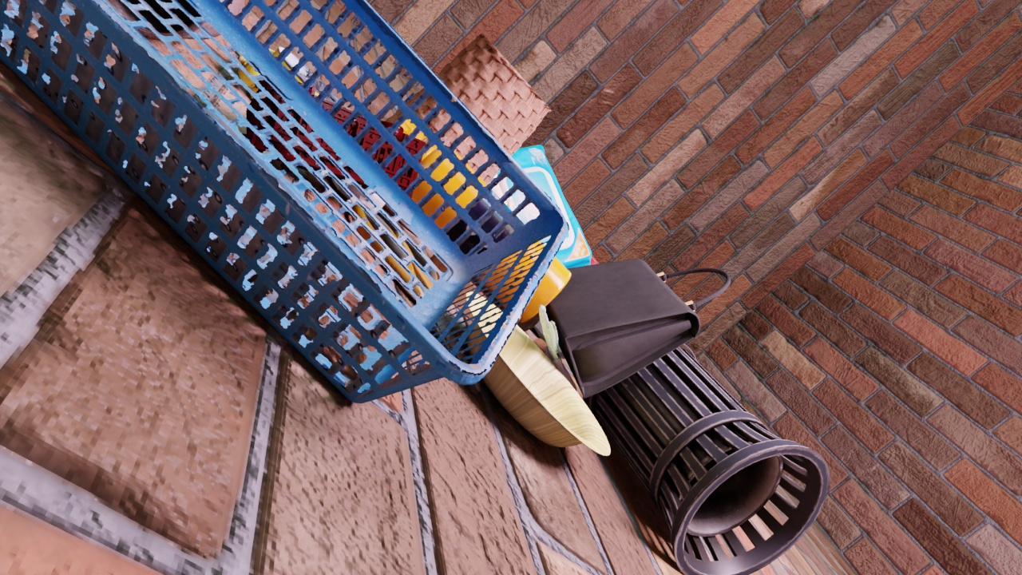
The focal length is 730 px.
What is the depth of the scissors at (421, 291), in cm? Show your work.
Edge pixels: (386, 203), (386, 395)
Actual size across the line of sight: about 16.6 cm
Size in the image = 395 - 203 = 192 px
Distance from the camera = focal length * actual size / size in the image = 730 * 16.6 / 192 = 63.1 cm
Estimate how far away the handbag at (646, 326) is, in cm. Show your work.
Edge pixels: (561, 351), (726, 273)
Actual size across the line of sight: about 19.9 cm
Size in the image = sqrt((726 - 561)^2 + (351 - 273)^2) = 183 px
Distance from the camera = focal length * actual size / size in the image = 730 * 19.9 / 183 = 79.4 cm
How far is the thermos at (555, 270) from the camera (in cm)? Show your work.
Edge pixels: (399, 126), (562, 289)
Actual size across the line of sight: about 23.9 cm
Size in the image = sqrt((562 - 399)^2 + (289 - 126)^2) = 231 px
Distance from the camera = focal length * actual size / size in the image = 730 * 23.9 / 231 = 75.5 cm
